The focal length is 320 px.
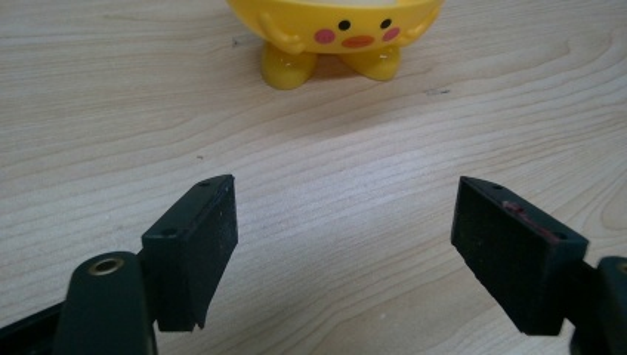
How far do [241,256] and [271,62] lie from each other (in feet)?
0.352

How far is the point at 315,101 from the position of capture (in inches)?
7.30

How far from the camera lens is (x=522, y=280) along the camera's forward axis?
7.2 centimetres

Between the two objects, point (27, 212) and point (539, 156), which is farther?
point (539, 156)

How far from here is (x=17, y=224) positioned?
130 mm

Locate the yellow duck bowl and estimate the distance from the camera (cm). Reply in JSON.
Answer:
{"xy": [336, 37], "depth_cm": 15.3}

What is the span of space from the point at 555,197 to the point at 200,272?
18.8 cm

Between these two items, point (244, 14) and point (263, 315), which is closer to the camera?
point (263, 315)

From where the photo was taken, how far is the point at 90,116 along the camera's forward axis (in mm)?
161

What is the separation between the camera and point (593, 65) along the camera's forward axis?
0.242m

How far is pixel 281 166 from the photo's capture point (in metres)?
0.161

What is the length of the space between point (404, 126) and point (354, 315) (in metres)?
0.108

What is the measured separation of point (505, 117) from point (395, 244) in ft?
0.392

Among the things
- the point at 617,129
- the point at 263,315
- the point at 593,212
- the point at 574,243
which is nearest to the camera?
the point at 574,243

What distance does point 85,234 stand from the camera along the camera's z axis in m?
0.132

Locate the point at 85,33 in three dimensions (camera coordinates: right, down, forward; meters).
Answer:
(-0.135, -0.086, 0.189)

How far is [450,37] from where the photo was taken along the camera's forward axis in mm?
236

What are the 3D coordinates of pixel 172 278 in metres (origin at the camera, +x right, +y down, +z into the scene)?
(-0.029, 0.021, 0.067)
